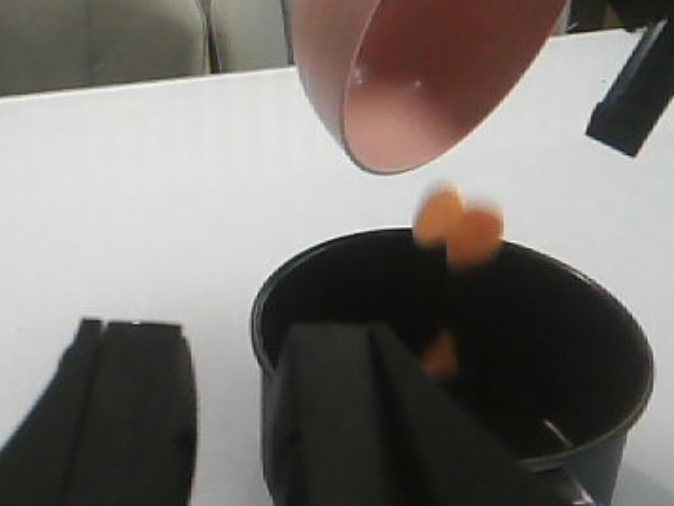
**Tell me the distance from the camera to the surface at (301,175). Use cm.**
About 73.3 centimeters.

**Is distance camera to the surface at (178,139) smaller than 30 centimeters? (yes/no)**
No

**How far away from the viewer does the surface at (442,209) sit (cm)?**
Looks like 40.1 centimeters.

